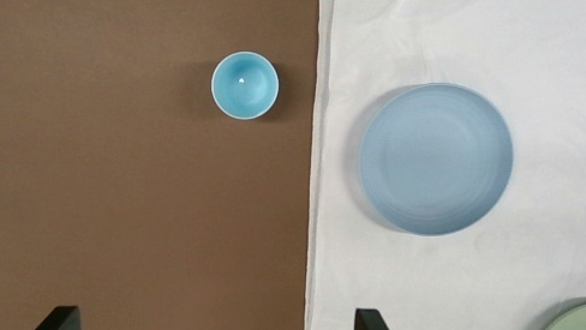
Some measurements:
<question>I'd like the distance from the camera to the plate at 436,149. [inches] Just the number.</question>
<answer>23.8</answer>
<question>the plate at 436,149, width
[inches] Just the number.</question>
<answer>7.8</answer>
